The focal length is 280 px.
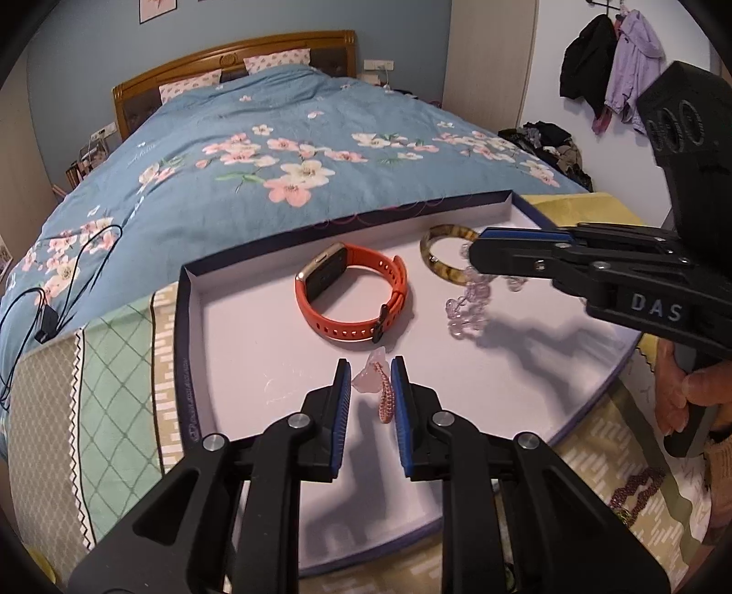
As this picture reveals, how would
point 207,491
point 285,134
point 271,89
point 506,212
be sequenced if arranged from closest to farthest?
point 207,491 → point 506,212 → point 285,134 → point 271,89

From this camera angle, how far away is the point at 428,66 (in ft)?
5.844

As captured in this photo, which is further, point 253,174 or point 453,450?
point 253,174

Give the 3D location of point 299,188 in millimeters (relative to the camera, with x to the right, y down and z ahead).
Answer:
(-105, -160, 395)

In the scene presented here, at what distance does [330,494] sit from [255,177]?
0.435m

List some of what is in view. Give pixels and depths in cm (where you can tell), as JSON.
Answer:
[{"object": "bead bracelet", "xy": [468, 303]}, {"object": "tray", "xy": [238, 320], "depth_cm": 16.8}, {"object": "pink pendant cord", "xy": [384, 397]}, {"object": "bangle", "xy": [446, 249]}]

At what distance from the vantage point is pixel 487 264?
0.130m

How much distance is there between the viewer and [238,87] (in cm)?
118.1

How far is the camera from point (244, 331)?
0.164 metres

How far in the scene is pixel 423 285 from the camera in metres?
0.193

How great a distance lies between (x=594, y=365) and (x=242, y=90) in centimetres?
182.4

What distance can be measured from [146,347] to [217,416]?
83 millimetres

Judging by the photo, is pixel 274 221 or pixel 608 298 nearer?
pixel 608 298

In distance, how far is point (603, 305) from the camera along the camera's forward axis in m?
0.072

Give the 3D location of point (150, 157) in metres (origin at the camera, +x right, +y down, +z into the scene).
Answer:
(-0.627, -0.393, 0.552)

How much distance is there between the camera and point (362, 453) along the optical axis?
0.121 metres

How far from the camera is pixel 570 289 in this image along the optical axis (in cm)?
9.2

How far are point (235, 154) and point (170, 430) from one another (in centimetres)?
52.0
